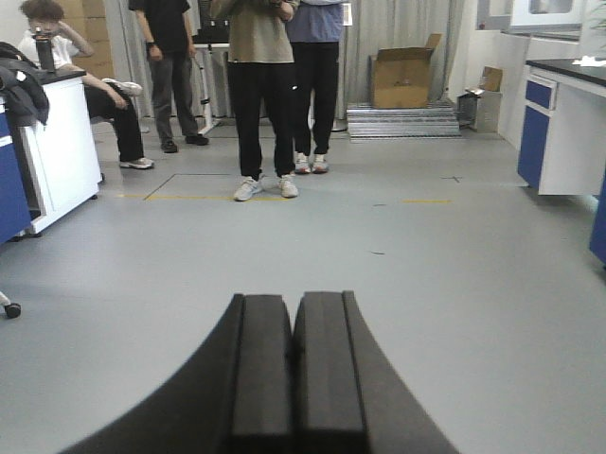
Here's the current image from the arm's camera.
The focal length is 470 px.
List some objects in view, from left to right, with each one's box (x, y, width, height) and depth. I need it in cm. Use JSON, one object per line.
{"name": "black backpack", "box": [0, 42, 49, 85], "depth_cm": 220.7}
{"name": "white lab cabinet", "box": [21, 77, 80, 157], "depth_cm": 260.5}
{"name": "black bottle", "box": [33, 27, 23, 46], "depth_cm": 257.2}
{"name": "stack of metal profiles", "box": [347, 101, 114, 40], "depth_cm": 417.9}
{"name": "small cardboard box", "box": [479, 66, 24, 26], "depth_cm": 416.7}
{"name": "blue lab cabinet", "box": [518, 80, 37, 109], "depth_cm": 249.9}
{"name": "blue lab cabinet", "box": [590, 177, 16, 87], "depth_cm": 186.8}

